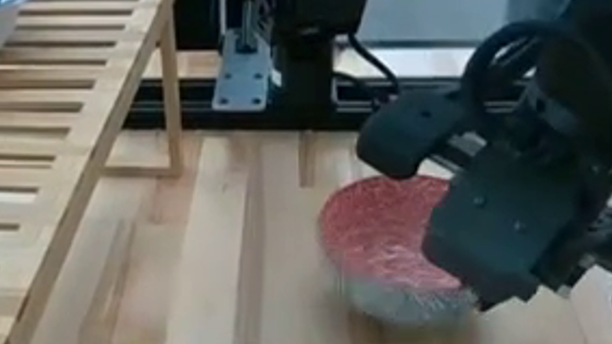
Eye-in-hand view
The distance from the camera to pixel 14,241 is 25.6 centimeters.
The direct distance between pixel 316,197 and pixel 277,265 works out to 9.1 centimeters.
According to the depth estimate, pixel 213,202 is 56.9 centimeters from the camera.
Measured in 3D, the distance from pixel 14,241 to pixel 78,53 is 17.8 centimeters.
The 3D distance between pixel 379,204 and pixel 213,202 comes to 14.0 centimeters.
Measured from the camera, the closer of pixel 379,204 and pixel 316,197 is pixel 379,204.
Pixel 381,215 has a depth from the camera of 50.2 centimeters.
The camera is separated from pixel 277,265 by 50.8 centimeters.
